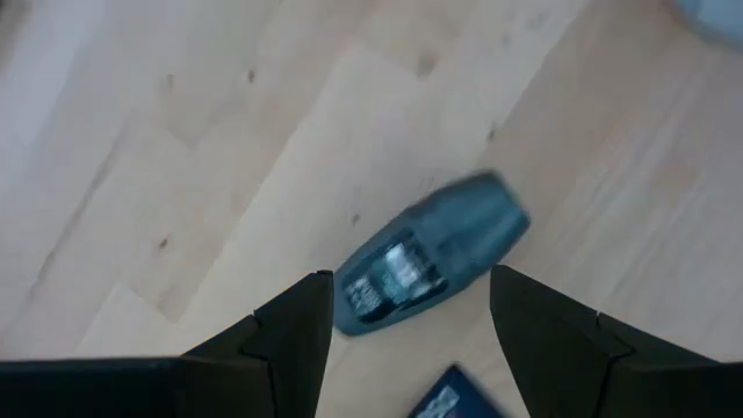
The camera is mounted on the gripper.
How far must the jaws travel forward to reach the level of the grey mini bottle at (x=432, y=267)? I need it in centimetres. 4.8
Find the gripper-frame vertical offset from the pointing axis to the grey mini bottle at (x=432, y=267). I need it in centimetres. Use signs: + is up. -2.2
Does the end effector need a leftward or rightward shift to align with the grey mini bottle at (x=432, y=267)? right
